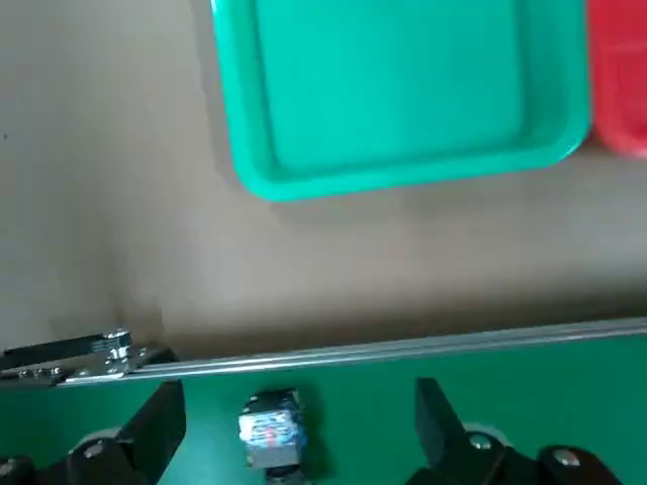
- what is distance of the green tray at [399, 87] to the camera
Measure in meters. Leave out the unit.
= 0.316
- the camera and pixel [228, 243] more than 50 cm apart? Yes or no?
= No
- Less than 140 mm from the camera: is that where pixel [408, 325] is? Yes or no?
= No
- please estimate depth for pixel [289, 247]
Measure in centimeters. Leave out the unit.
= 34.2
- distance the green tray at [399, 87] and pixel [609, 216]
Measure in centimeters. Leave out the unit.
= 19.6
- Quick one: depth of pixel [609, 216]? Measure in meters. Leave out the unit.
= 0.309
